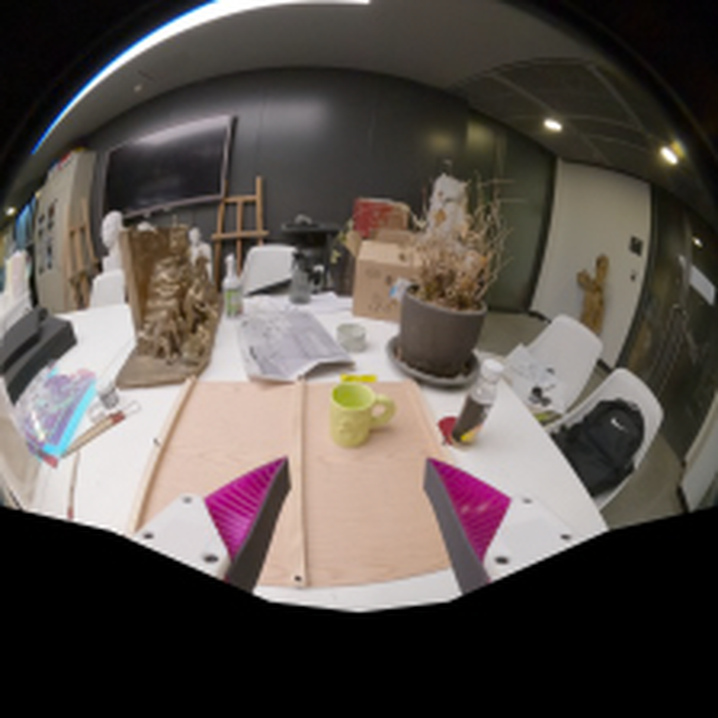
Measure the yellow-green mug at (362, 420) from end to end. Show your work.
Physical size ≈ 10.7 cm
Endpoints: (362, 386), (362, 443)
Size in the image = 443 - 386 = 57 px
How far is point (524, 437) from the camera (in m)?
0.553
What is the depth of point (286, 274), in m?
1.847
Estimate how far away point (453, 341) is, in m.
0.641
